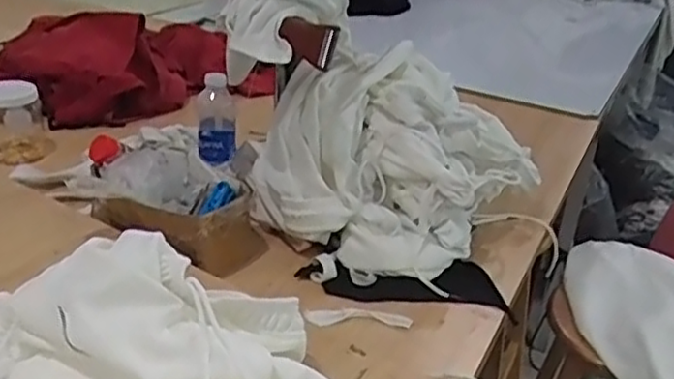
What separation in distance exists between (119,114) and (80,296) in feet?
2.564

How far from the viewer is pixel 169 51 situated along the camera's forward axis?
1.501 meters

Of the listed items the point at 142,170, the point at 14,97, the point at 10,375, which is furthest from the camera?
the point at 14,97

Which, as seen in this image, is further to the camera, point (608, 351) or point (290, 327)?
point (608, 351)

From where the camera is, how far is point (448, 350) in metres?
0.813

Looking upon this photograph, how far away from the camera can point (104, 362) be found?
577 mm

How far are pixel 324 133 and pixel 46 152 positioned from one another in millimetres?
546

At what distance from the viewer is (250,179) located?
1.071 m

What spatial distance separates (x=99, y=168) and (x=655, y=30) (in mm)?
1976

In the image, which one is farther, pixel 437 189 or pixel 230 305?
pixel 437 189

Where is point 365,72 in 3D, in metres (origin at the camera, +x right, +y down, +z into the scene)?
(0.045, -0.185, 1.095)

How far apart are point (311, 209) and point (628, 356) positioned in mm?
485

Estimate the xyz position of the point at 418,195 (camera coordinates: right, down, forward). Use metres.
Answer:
(0.113, 0.009, 0.957)

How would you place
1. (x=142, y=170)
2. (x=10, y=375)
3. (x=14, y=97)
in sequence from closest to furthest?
(x=10, y=375)
(x=142, y=170)
(x=14, y=97)

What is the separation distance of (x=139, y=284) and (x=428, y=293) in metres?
0.414

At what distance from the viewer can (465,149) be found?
1045 mm

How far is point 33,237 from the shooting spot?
3.027ft

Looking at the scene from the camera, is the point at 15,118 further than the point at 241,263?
Yes

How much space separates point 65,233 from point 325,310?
36.6 cm

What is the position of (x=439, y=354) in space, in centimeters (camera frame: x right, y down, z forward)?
(11.8, 19.0, 79.8)

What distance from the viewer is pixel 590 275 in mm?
1179

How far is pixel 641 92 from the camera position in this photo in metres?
2.189

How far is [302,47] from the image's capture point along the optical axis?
0.841 meters
